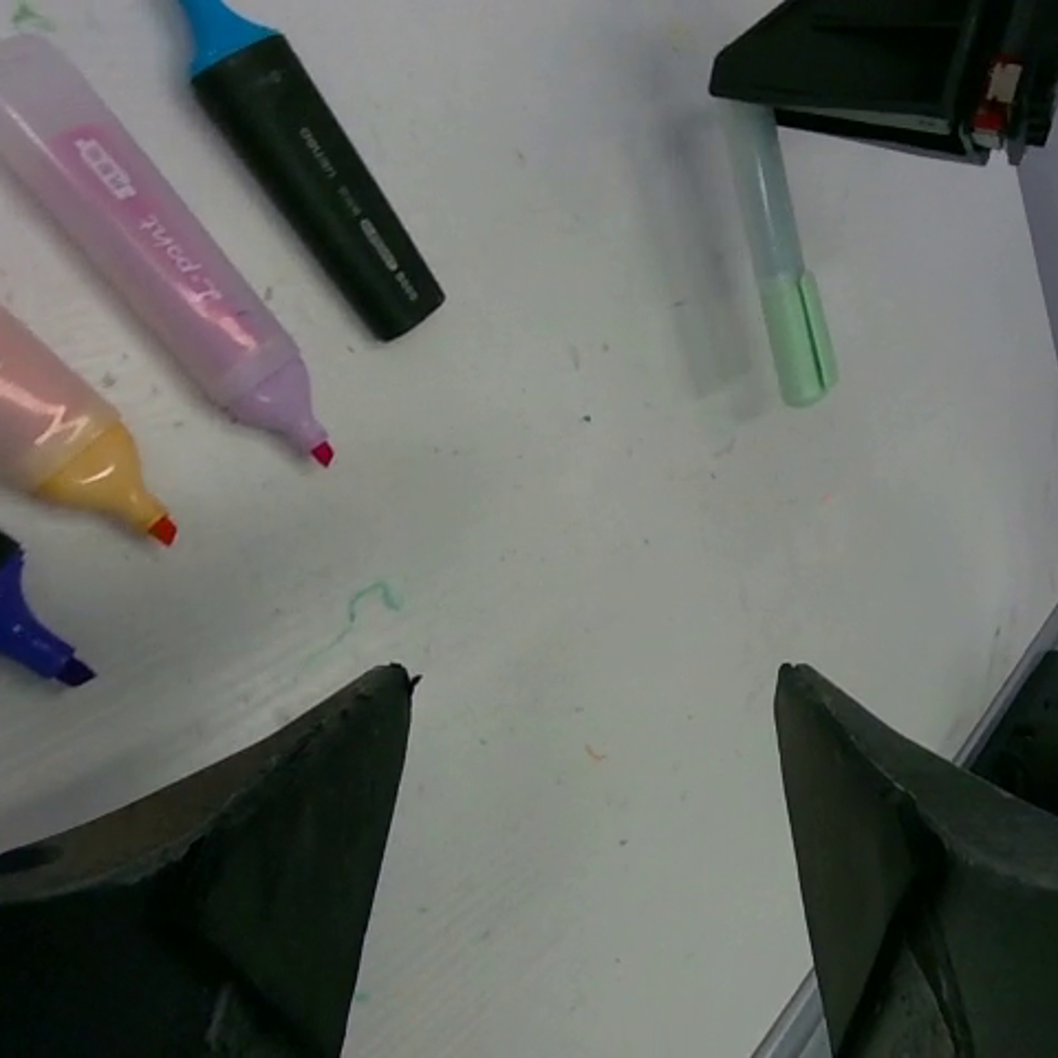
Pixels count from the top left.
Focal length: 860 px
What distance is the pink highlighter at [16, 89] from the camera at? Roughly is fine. It's about 168 millimeters away.
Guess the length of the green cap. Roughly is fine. It's 47 millimeters long.
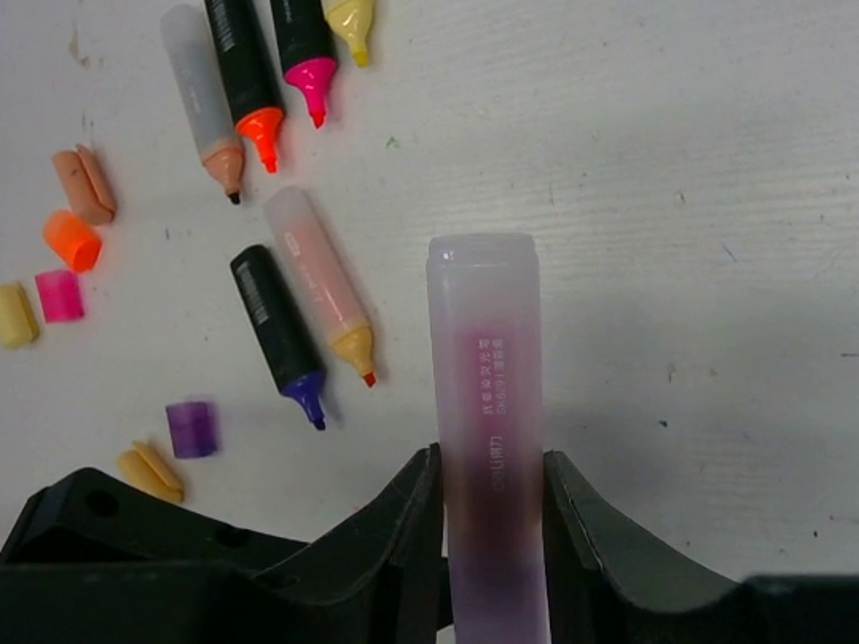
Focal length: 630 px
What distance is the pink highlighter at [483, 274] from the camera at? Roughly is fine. It's about 125 millimeters away.
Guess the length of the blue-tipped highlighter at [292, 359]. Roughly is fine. It's 97 millimeters long.
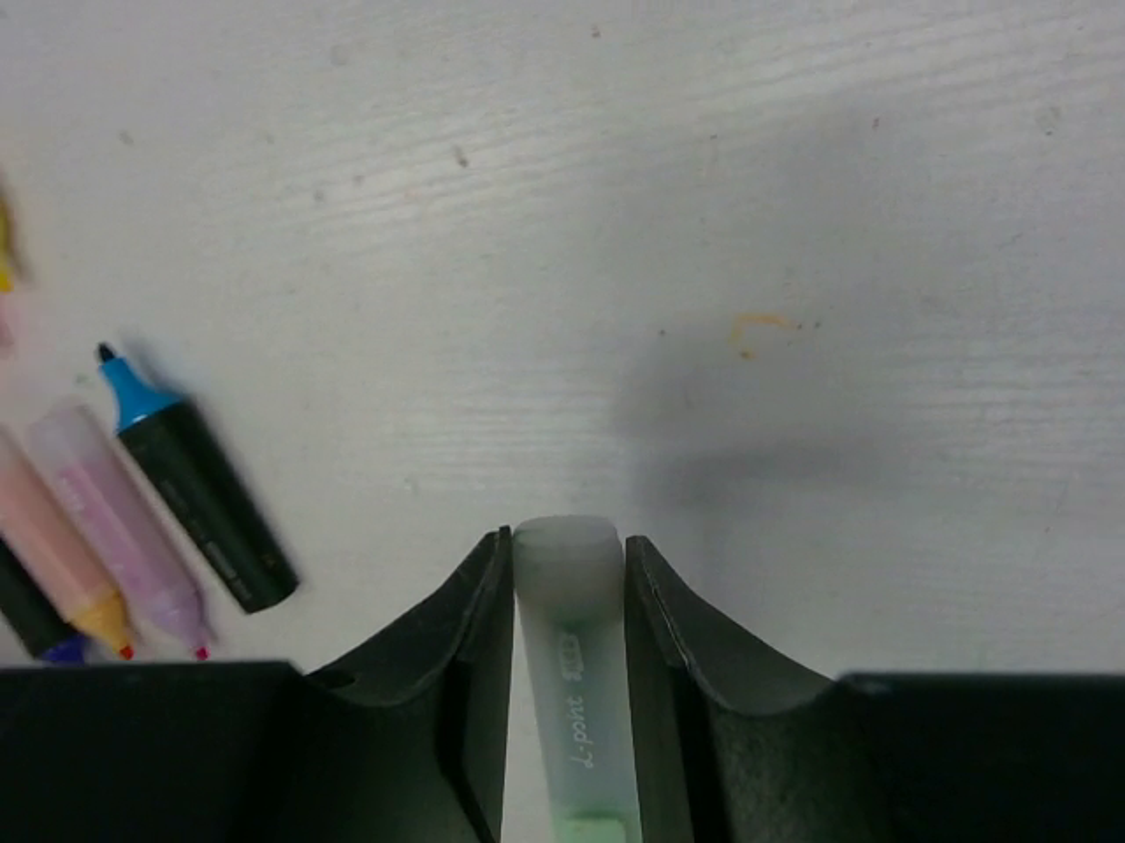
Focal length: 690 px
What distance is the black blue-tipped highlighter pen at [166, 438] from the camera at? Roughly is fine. It's about 214 millimeters away.
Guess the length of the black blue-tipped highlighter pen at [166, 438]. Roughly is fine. It's 99 millimeters long.
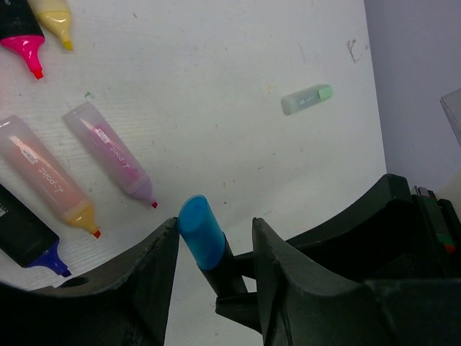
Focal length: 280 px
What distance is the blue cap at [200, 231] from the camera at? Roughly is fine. It's about 142 millimeters away.
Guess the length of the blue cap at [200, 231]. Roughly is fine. It's 38 millimeters long.
